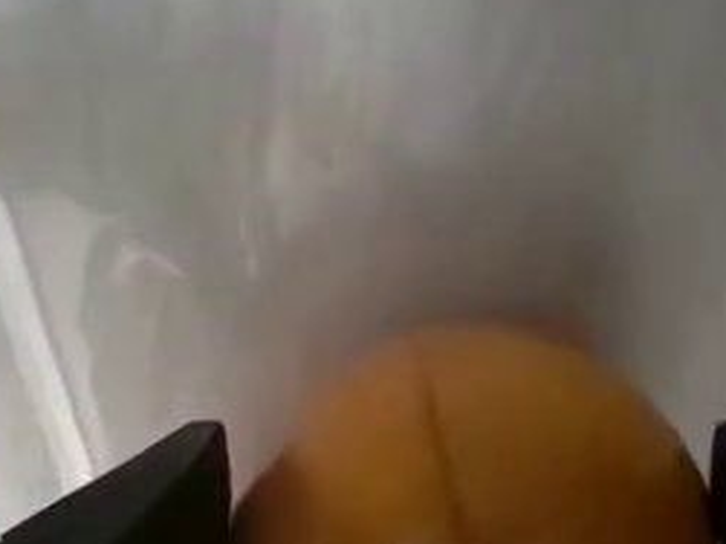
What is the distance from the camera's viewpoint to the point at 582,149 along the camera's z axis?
118 millimetres

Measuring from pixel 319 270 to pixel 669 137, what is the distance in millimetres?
48

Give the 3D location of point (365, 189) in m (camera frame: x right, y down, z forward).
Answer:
(0.000, -0.010, 0.118)

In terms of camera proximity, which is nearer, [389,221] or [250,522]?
[250,522]

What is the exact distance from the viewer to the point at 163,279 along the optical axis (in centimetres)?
12.2

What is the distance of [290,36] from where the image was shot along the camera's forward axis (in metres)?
0.11

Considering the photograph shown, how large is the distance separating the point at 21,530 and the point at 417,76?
6.6cm

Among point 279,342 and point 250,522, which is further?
point 279,342

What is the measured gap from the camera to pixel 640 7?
110 millimetres

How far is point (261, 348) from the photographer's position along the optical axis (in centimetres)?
12.9

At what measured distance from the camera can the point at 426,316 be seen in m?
0.13

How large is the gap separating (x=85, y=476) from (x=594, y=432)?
0.255 ft

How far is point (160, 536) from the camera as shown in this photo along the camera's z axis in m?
0.08

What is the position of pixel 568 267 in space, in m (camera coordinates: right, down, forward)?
(0.028, -0.001, 0.126)

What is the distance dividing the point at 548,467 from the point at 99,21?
6.8 cm

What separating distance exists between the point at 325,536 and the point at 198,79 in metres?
0.05

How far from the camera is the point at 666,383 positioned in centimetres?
13.7

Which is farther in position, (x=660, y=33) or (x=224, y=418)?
(x=224, y=418)

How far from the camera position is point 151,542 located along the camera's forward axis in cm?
7.9

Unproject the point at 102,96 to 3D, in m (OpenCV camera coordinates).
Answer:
(-0.030, -0.020, 0.110)

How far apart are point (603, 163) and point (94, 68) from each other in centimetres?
6.3
